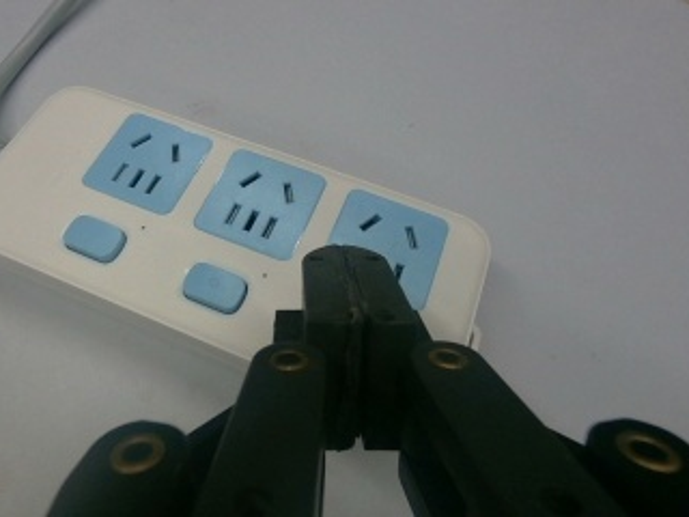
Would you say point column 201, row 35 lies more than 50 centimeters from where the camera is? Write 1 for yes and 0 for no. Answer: 0
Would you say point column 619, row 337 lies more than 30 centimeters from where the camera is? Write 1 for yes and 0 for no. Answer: 0
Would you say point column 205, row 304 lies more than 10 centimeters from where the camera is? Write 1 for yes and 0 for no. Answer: 1
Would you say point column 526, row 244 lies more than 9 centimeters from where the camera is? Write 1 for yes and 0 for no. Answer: 1
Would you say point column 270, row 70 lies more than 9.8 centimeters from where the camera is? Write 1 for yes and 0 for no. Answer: 1
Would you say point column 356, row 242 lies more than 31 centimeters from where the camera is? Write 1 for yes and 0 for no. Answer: 0
